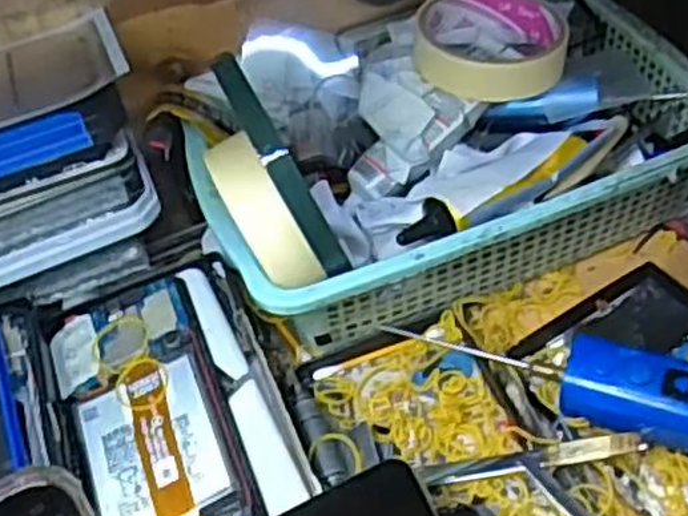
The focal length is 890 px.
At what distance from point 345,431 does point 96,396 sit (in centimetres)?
12.0

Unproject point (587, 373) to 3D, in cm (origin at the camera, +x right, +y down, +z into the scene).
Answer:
(11.0, 5.2, 39.6)

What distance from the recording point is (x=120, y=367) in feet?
1.462

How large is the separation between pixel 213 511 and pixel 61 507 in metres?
0.152

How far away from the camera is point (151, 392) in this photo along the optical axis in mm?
431

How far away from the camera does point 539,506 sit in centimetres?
39.3

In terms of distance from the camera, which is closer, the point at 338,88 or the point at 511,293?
the point at 511,293

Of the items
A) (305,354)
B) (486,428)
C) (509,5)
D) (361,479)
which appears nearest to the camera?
(361,479)

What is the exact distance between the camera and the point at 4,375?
1.387 feet

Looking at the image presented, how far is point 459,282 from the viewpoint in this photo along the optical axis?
452mm

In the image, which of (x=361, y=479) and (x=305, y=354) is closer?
(x=361, y=479)

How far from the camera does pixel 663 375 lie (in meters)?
0.384

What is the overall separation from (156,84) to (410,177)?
0.160m

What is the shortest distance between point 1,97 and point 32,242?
72mm

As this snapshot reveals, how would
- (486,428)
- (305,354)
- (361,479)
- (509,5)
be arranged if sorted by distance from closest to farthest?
(361,479) → (486,428) → (305,354) → (509,5)

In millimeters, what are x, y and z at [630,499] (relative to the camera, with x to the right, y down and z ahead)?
(124, 105, 383)

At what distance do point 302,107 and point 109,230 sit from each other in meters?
0.137

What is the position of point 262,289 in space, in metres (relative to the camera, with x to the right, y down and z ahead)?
(-0.037, 0.014, 0.421)

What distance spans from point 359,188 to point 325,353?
0.091 meters

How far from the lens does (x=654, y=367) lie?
0.389 meters

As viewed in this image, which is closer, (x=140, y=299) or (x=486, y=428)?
(x=486, y=428)

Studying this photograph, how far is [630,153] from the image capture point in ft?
1.548

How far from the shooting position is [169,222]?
53.2 cm
